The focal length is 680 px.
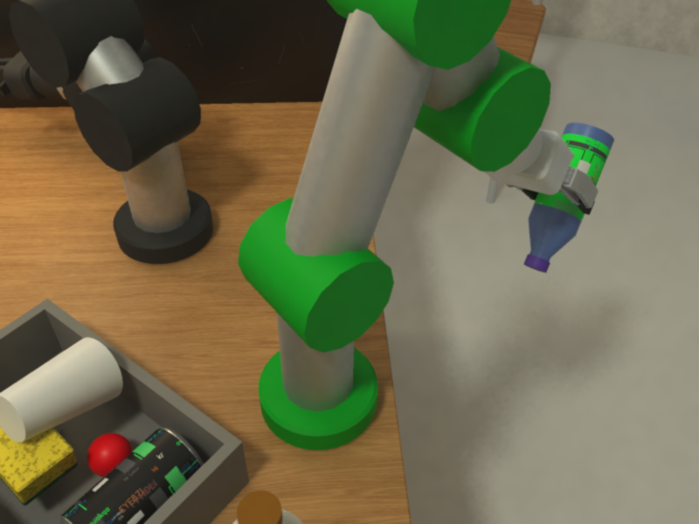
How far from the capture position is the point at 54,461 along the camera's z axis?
62.4cm

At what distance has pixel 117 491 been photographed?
0.606 meters

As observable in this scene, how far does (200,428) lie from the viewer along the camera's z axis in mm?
653

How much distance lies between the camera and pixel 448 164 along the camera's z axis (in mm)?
2211

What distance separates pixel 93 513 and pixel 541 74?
1.768ft

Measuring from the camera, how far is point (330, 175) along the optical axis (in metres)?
0.539

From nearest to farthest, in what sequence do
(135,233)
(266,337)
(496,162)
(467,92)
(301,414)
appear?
1. (467,92)
2. (496,162)
3. (301,414)
4. (266,337)
5. (135,233)

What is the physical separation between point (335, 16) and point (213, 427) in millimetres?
737

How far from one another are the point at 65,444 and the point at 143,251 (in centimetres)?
31.8

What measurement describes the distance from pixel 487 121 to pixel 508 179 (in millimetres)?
192

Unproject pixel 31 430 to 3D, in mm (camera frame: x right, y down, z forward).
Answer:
(-286, 152, 615)

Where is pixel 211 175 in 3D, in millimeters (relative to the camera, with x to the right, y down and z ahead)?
(-215, -134, 1059)

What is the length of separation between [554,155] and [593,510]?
3.090 ft

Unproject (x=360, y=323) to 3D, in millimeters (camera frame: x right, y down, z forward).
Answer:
(10, 56, 618)

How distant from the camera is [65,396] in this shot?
2.082 feet

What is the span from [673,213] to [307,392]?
5.628 ft

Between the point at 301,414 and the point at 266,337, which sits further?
the point at 266,337

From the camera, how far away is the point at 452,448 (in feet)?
4.792

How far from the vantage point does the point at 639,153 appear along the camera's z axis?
2272mm

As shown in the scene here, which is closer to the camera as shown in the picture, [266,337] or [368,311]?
[368,311]

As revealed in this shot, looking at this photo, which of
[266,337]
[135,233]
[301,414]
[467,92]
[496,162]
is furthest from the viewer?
[135,233]

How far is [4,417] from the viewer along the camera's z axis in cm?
62.2
